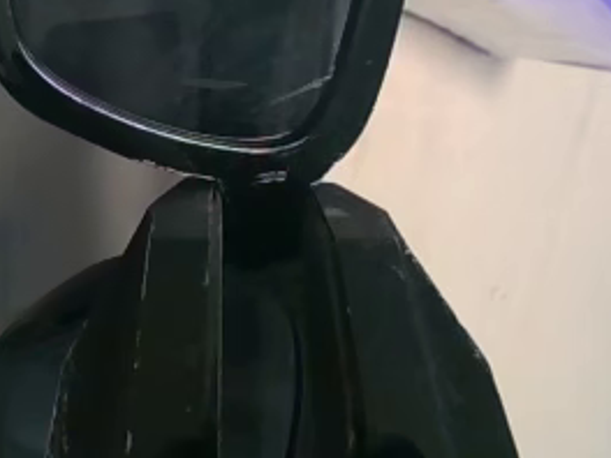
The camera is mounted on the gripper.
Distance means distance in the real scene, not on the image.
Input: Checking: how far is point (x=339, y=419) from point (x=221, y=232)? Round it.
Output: Roughly 3 centimetres in a straight line.
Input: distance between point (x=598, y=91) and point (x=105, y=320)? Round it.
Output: ~36 centimetres
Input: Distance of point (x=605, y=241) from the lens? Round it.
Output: Estimated at 49 centimetres.
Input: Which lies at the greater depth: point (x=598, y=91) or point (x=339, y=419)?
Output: That would be point (x=598, y=91).
